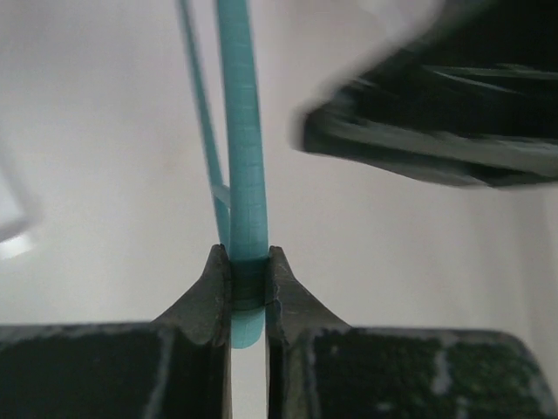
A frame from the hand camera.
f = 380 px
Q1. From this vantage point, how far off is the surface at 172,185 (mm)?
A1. 339 millimetres

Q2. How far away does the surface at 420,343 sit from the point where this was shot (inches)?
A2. 1.3 inches

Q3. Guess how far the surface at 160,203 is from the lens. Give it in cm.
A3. 33.1 centimetres

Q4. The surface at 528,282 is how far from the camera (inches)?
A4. 20.6 inches

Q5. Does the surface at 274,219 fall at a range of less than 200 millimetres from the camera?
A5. no

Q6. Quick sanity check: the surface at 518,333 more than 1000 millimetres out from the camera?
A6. no

